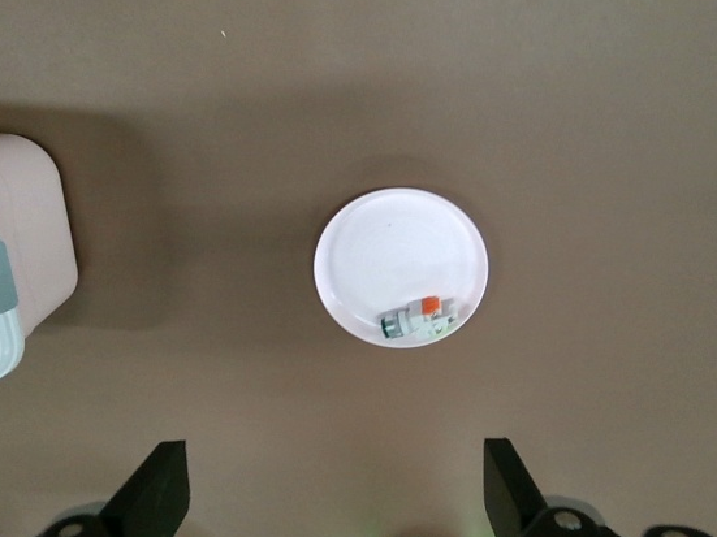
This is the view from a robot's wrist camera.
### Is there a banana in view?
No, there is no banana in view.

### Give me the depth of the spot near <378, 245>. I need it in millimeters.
542 mm

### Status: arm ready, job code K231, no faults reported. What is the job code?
K231

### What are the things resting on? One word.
Table

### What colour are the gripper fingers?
Black

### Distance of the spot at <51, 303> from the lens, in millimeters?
541 mm

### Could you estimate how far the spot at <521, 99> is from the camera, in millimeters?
474 mm

